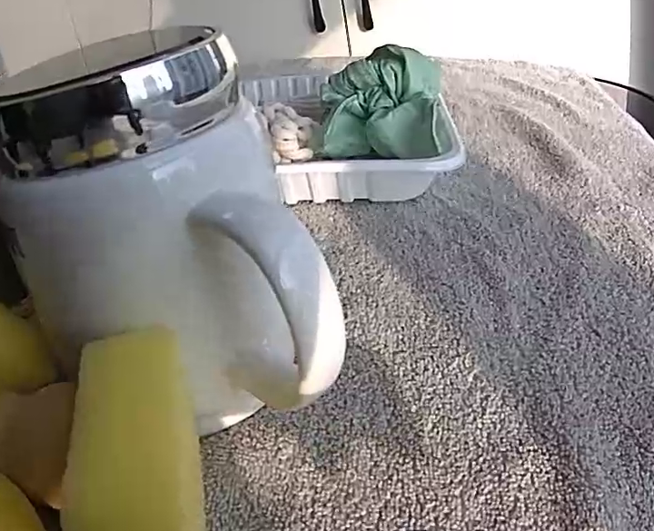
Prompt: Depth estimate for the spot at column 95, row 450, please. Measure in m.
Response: I'd say 0.103 m.

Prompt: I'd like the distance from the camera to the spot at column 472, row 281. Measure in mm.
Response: The spot at column 472, row 281 sits about 239 mm away.

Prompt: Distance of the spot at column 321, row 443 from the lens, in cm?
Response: I'd say 17.0 cm.

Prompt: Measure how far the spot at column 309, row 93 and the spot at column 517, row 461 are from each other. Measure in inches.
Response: 13.7 in or so.

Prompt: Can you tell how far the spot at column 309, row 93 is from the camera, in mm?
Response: That's 437 mm.

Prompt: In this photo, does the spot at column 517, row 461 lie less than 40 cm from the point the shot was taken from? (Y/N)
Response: Y

